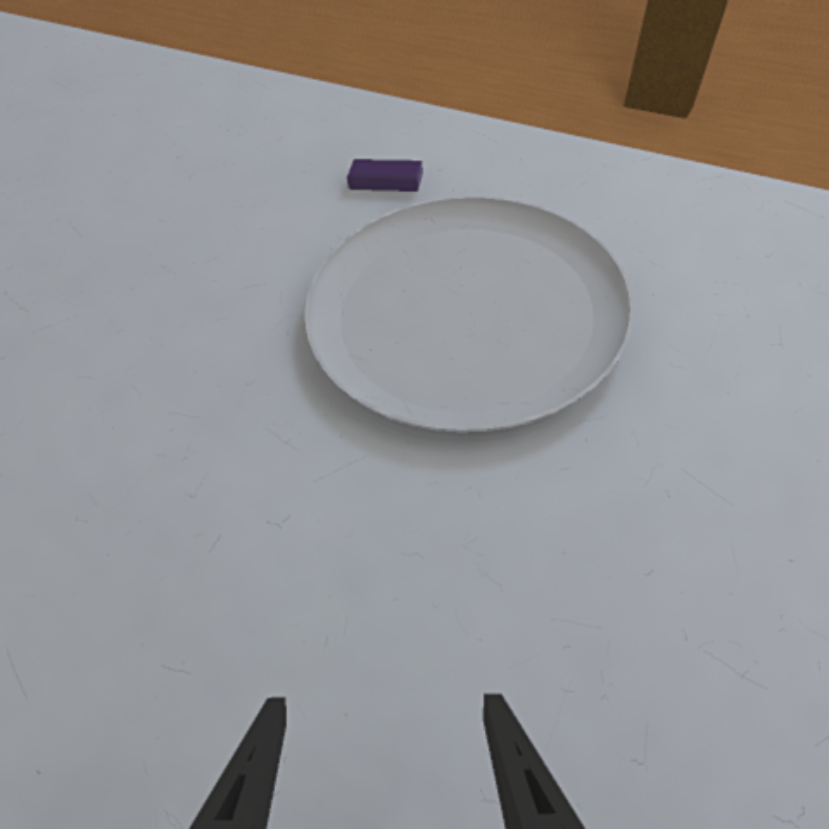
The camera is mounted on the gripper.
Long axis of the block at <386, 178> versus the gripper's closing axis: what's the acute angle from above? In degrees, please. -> 12 degrees
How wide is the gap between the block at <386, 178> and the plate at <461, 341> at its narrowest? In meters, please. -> 0.024 m
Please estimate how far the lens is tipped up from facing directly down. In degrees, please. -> 35 degrees
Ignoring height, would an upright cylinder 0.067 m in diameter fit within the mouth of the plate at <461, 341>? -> yes
